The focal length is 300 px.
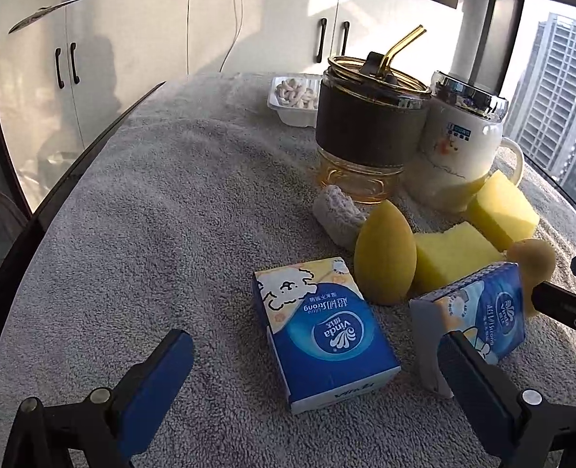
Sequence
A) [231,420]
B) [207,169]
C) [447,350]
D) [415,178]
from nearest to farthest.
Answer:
[447,350] < [231,420] < [415,178] < [207,169]

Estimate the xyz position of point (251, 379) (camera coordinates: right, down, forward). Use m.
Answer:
(-0.019, 0.071, 0.133)

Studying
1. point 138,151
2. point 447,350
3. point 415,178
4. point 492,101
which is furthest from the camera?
point 138,151

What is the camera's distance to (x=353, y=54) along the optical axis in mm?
695

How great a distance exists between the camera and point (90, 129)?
733 millimetres

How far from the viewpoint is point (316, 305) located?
0.453ft

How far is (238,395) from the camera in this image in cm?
12.6

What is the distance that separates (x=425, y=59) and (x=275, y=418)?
93.2cm

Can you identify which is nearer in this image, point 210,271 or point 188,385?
point 188,385

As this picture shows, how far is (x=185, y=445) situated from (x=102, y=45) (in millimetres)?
910

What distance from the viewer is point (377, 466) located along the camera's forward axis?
10.0 centimetres

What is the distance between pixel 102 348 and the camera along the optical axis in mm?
135

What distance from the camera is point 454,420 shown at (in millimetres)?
114

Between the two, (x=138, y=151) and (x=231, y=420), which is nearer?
(x=231, y=420)

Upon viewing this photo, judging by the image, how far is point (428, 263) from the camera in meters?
0.167

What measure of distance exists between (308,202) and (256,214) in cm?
4.5

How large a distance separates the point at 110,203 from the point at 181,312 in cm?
14.2

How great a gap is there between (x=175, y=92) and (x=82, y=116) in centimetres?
47.4

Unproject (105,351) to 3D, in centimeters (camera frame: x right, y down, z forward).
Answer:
(-10.5, 6.4, 13.5)

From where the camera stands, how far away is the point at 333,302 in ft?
0.457

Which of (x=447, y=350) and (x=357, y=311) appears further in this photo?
(x=357, y=311)

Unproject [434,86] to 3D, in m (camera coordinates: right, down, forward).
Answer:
(0.123, -0.130, 0.211)

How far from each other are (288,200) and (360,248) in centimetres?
9.3
